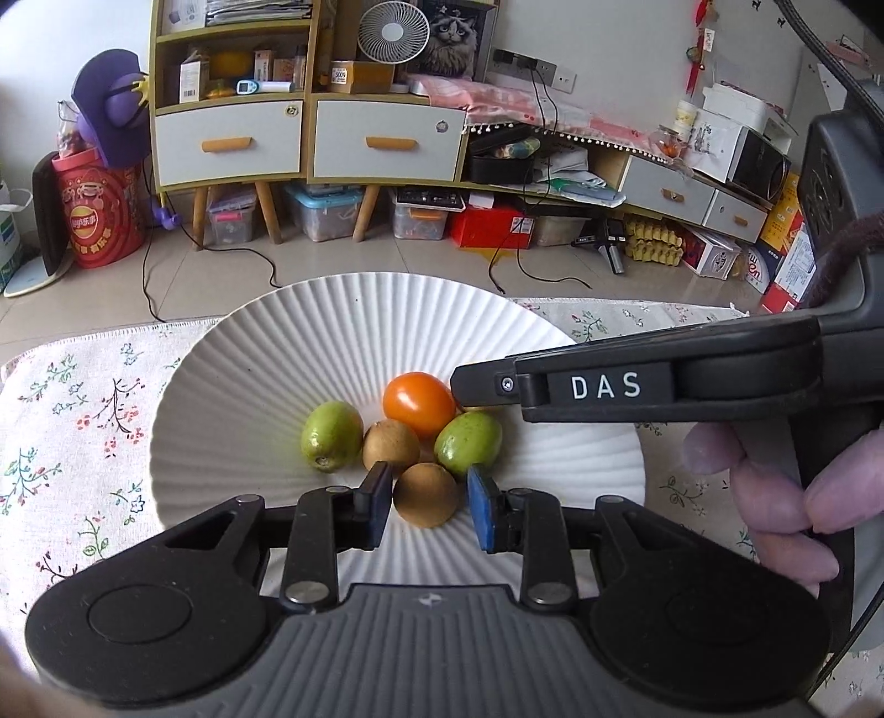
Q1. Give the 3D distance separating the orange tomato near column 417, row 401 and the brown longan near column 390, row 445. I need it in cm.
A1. 2.6 cm

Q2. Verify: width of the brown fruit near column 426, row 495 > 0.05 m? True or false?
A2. False

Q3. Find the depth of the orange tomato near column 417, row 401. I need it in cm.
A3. 18.2 cm

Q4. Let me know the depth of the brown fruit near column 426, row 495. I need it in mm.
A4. 152 mm

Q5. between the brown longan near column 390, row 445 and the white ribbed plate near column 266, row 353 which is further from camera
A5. The white ribbed plate

